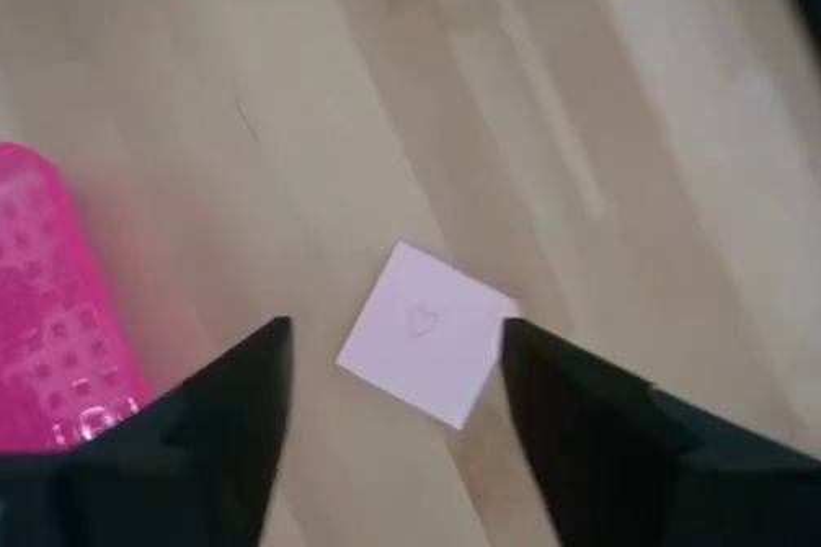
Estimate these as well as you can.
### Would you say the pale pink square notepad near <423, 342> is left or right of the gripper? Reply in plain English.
Measured against the claw, the pale pink square notepad near <423, 342> lies right.

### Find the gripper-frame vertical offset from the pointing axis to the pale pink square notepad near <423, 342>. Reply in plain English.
The up/down offset of the pale pink square notepad near <423, 342> from the tool axis, in the gripper's frame, is 0.090 m down.

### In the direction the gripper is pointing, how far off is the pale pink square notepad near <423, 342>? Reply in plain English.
The gripper's remaining advance to be level with the pale pink square notepad near <423, 342> is 0.157 m.

